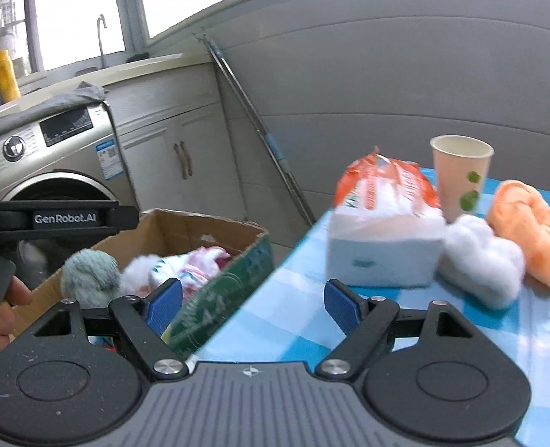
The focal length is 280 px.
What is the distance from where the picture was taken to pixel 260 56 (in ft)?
2.900

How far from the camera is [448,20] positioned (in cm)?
50.0

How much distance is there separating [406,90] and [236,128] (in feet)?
2.259

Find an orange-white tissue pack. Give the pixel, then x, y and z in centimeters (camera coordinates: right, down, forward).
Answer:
(384,224), at (8.6, 0.1, 21.2)

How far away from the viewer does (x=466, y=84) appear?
1.874 feet

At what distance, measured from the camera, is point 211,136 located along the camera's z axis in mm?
1089

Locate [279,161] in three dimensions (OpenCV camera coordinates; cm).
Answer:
(1.6, -22.3, 101.9)

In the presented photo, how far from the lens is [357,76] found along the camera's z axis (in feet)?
2.454

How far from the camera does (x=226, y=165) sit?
3.864 ft

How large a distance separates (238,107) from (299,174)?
1.175 feet

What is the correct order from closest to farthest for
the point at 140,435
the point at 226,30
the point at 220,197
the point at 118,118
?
the point at 140,435, the point at 118,118, the point at 226,30, the point at 220,197

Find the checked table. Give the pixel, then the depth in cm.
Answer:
(308, 316), 22.2 cm

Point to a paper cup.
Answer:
(461, 174)

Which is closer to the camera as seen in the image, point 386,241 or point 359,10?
point 386,241

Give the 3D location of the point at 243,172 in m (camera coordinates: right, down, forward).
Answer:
(-0.134, -0.219, 1.221)

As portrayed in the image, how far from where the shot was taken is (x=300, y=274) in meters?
0.267

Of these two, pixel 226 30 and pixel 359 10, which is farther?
pixel 226 30

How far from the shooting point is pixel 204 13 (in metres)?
0.891

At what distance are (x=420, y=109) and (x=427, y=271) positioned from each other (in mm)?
663

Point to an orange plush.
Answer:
(530,228)

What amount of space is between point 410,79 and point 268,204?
0.769 metres
